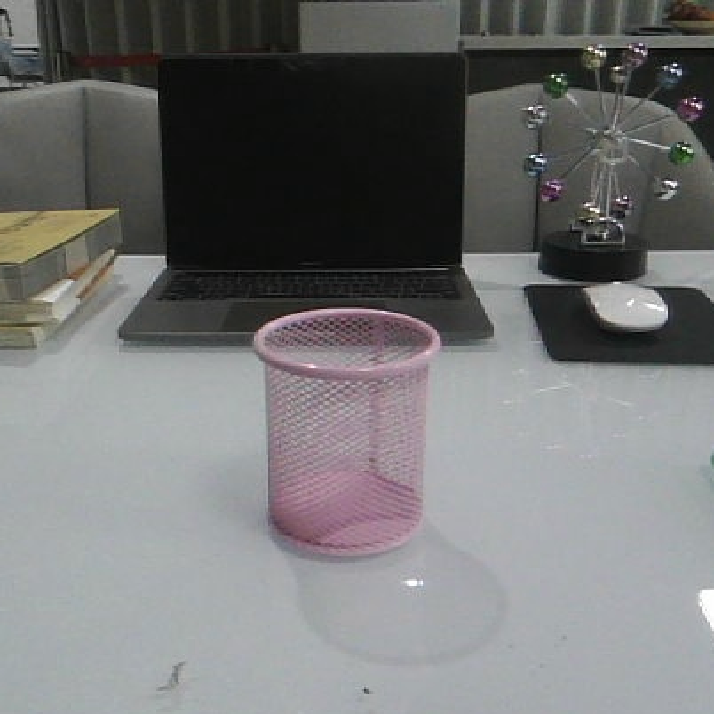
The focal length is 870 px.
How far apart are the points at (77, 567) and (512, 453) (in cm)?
25.8
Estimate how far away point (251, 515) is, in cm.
46.5
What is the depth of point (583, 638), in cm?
36.8
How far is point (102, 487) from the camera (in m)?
0.491
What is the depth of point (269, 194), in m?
0.872
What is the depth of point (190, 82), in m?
0.851
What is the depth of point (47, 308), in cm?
69.8
